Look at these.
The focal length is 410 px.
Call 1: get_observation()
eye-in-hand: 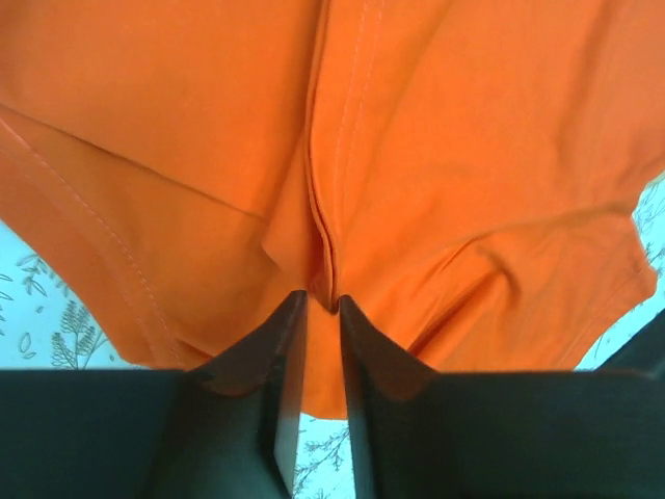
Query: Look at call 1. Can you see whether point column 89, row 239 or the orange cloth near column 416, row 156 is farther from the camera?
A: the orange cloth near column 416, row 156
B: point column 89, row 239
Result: A
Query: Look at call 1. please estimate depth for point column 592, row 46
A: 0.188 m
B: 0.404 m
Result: A
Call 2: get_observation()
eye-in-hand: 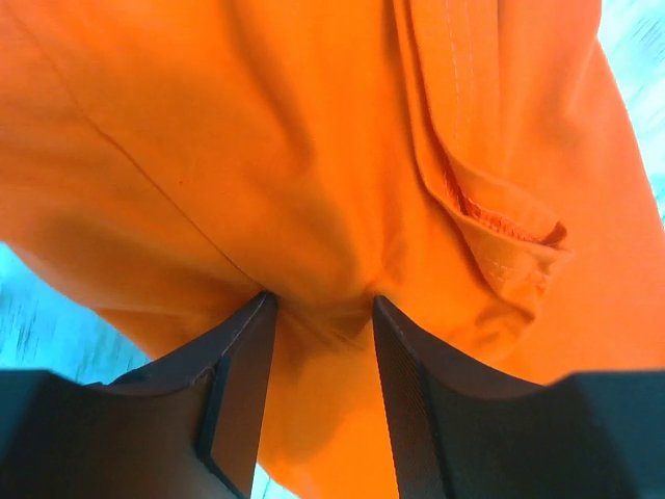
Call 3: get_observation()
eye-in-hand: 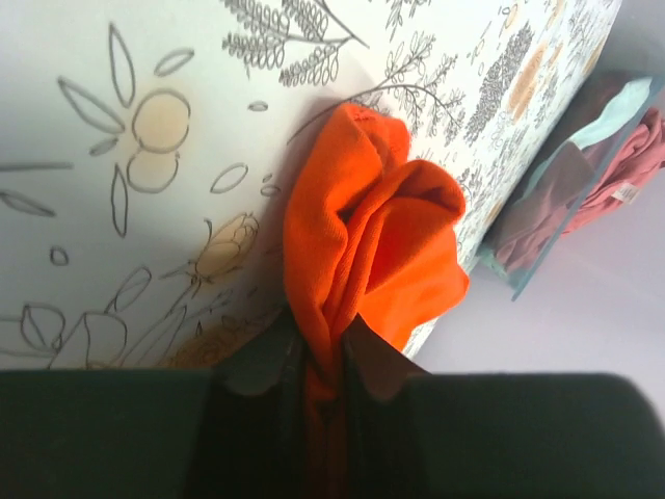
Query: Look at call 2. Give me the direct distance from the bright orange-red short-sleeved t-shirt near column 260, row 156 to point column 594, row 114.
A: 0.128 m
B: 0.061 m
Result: A
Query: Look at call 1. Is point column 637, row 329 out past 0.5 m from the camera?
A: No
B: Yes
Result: A
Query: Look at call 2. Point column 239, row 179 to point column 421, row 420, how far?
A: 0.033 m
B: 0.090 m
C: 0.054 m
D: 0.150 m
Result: B
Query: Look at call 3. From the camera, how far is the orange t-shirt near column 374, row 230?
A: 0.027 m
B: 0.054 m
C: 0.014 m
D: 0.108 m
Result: D
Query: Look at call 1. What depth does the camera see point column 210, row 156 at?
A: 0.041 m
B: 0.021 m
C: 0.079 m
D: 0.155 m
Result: D
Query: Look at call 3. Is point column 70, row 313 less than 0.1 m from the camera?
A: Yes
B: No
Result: A
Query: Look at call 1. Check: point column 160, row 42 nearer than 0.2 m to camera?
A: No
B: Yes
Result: B
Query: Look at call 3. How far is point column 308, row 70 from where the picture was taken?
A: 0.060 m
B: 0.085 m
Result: B
